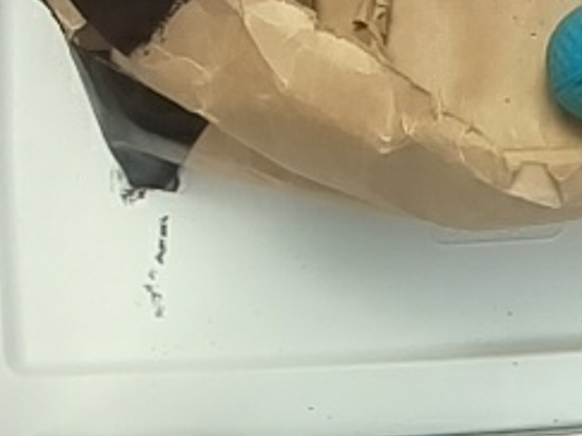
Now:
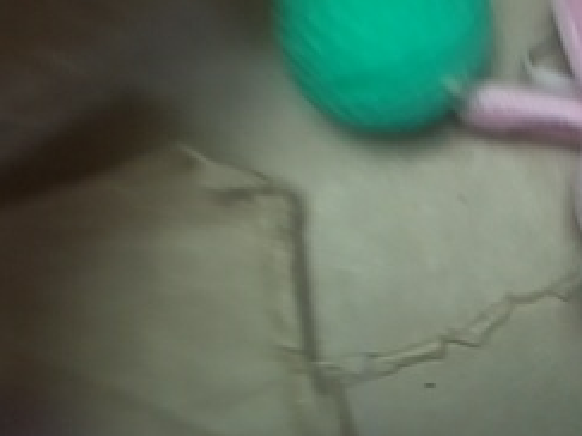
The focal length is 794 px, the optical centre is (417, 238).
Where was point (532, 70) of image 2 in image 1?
out of view
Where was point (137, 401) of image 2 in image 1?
out of view
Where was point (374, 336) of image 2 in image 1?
out of view
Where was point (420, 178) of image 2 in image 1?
out of view
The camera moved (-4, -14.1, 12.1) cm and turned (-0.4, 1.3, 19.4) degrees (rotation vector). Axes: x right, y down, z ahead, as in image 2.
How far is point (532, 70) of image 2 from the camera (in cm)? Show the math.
Match in image 1: out of view, so can't triangulate
Depth ≈ 15.6 cm
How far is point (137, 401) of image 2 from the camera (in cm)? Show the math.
Match in image 1: out of view, so can't triangulate
Depth ≈ 16.3 cm
